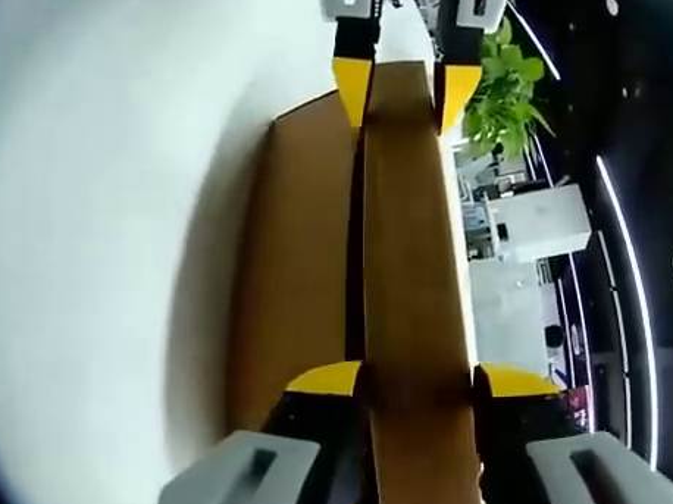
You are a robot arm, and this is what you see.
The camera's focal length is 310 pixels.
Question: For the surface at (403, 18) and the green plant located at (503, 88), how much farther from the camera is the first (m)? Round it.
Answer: 0.33

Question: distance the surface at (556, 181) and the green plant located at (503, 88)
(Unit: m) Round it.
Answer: 4.76

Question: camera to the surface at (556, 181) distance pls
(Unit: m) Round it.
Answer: 4.00

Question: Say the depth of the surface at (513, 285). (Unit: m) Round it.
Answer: 1.01

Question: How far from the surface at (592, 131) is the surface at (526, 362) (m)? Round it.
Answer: 3.85

